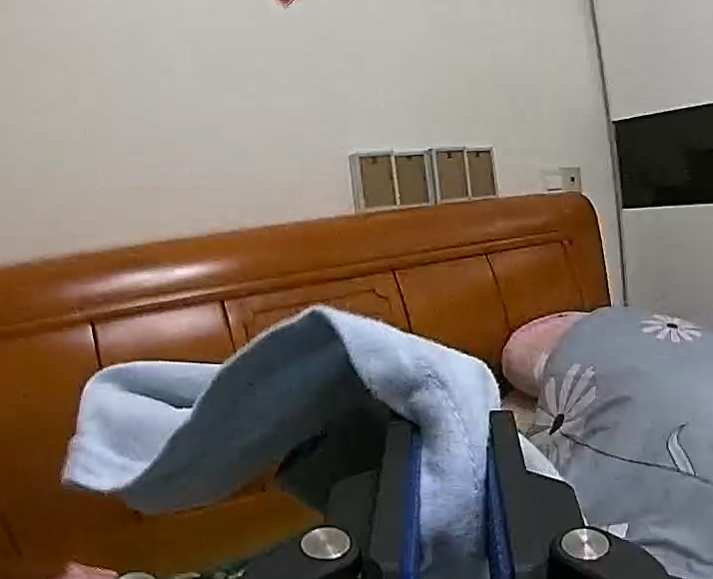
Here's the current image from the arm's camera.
Operator: Is point (45,96) nearer than 2 m to the camera or not? Return a boolean.
Robot: true
Operator: Which one is more distant from the lens: point (674,213) or point (387,250)?
Robot: Point (674,213) is more distant.
Operator: Determine whether point (532,202) is positioned at a distance of less than 1.1 m from the camera. Return a boolean.
Robot: false
